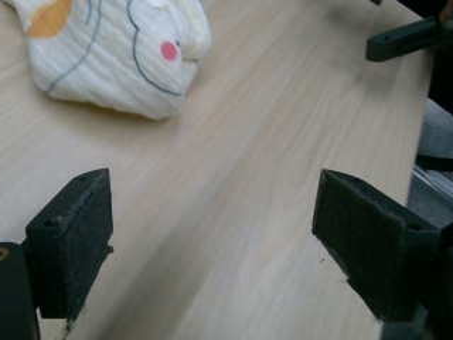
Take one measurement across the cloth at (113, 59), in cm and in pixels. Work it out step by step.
Actual size ≈ 8.9 cm
Edge pixels: (30, 59), (197, 59)
Size in pixels = 197 - 30 = 167 px
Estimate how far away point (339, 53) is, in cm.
26.2
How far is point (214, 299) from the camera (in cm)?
13.6
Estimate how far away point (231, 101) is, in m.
0.196
